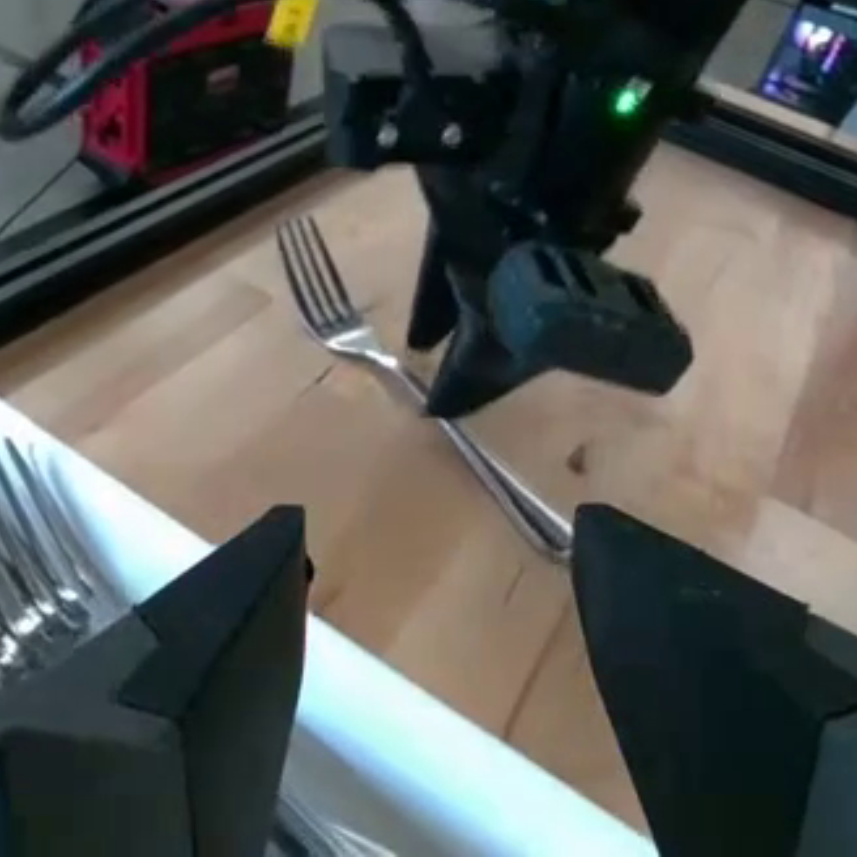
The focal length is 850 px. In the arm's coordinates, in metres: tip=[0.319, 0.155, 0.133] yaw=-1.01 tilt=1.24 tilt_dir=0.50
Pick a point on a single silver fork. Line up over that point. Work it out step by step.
Single silver fork: pixel (346, 335)
Going straight down, the gripper lands: below the picture
Error right in the picture: about 0.001 m
Error up in the picture: about 0.237 m
Picture right, in the arm's axes = (cos(yaw), sin(yaw)) = (cos(-1.01), sin(-1.01)) = (0.532, -0.847)
Picture up, in the arm's axes = (-sin(yaw), cos(yaw)) = (0.847, 0.532)
Move = error right * picture right + error up * picture up = 0.001 * (0.532, -0.847) + 0.237 * (0.847, 0.532) = (0.201, 0.125) m
Goal = tip + move = (0.319, 0.155) + (0.201, 0.125) = (0.520, 0.280) m
Distance to move = sqrt(0.201^2 + 0.125^2) = 0.237 m
Already lined up (within 0.02 m)? 0.237 >= 0.02, so no
